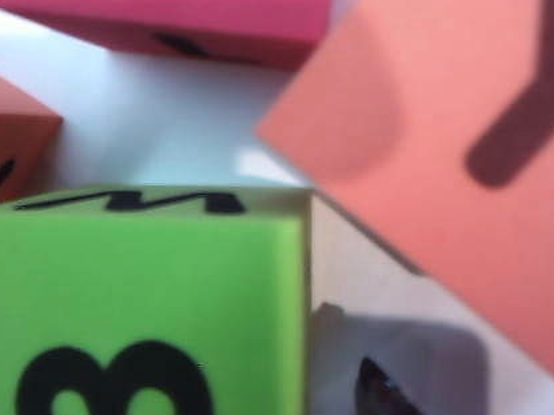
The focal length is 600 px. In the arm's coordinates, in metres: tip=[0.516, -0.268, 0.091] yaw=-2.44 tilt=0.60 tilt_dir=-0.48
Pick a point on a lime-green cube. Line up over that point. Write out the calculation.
Lime-green cube: pixel (134, 328)
Going straight down, the gripper lands at: (149, 380)
Error right in the image ≈ 0.001 m
Error up in the image ≈ 0.011 m
Image right, in the arm's axes = (cos(yaw), sin(yaw)) = (cos(-2.44), sin(-2.44)) = (-0.764, -0.645)
Image up, in the arm's axes = (-sin(yaw), cos(yaw)) = (0.645, -0.764)
Move = error right × image right + error up × image up = 0.001 × (-0.764, -0.645) + 0.011 × (0.645, -0.764) = (0.006, -0.009) m
New position = tip + move = (0.516, -0.268) + (0.006, -0.009) = (0.522, -0.277) m
Distance to move = √(0.006² + (-0.009)²) = 0.011 m
Lined up before the move (within 0.02 m)? 0.011 < 0.02, so yes
